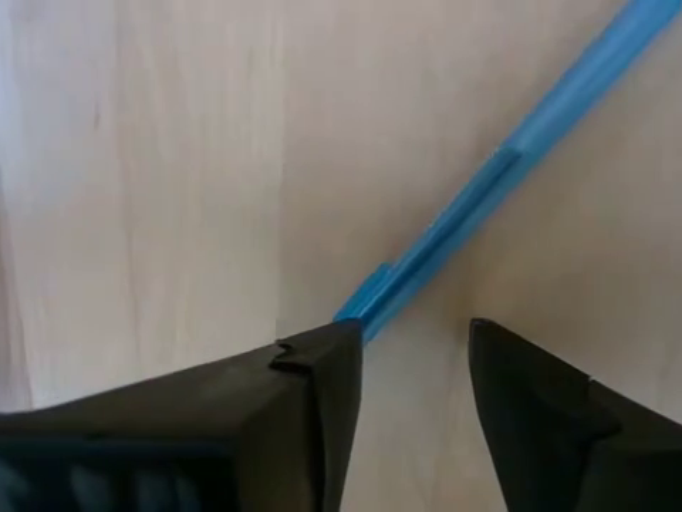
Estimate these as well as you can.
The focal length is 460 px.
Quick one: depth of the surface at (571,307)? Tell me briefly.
Looks like 9.8 cm.
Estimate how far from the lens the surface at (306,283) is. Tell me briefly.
That's 11.7 cm.
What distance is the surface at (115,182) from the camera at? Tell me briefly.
That's 12.8 cm.
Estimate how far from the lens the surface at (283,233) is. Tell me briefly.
It's roughly 11.6 cm from the lens.
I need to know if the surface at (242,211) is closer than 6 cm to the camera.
No
